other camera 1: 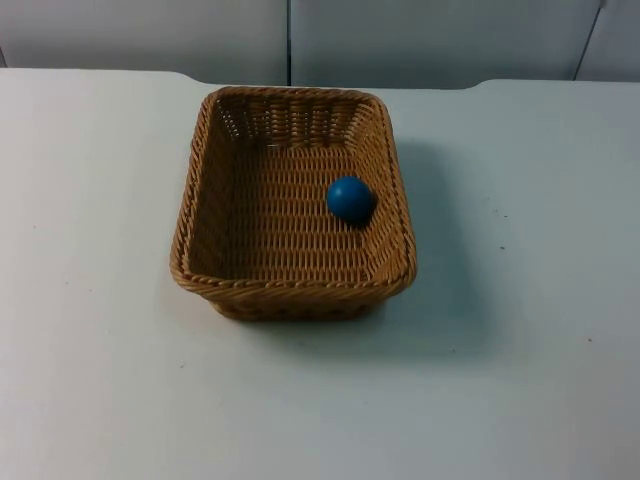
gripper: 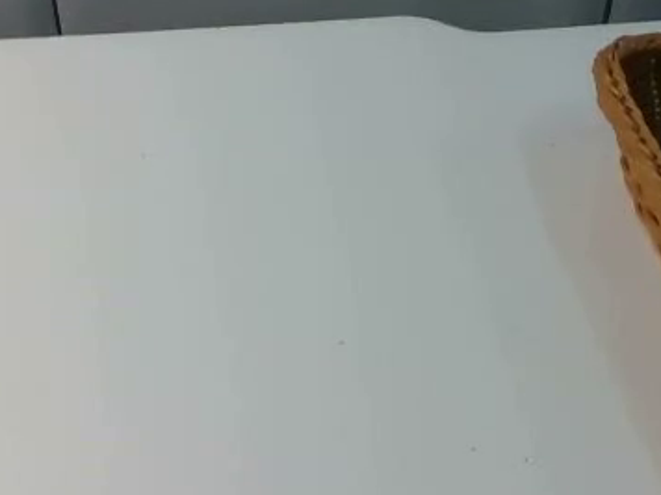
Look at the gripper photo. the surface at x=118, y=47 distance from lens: 783 mm.
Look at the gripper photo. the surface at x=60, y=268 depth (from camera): 608 mm.
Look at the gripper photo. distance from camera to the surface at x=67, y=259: 613 mm.
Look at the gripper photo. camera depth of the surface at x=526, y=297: 594 mm.
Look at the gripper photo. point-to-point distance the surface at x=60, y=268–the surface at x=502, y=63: 332 mm.
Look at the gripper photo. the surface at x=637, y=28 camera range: 811 mm.
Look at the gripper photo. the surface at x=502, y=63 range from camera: 768 mm.
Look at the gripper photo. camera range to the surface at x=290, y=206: 650 mm.
